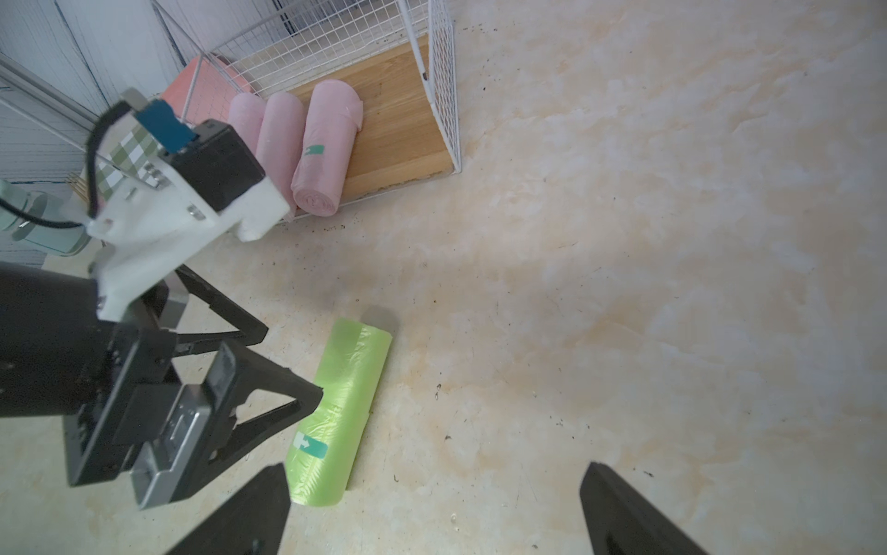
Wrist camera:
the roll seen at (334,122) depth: 0.305 m
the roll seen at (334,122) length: 0.129 m
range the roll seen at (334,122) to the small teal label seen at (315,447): 0.273 m
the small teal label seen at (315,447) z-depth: 0.223 m
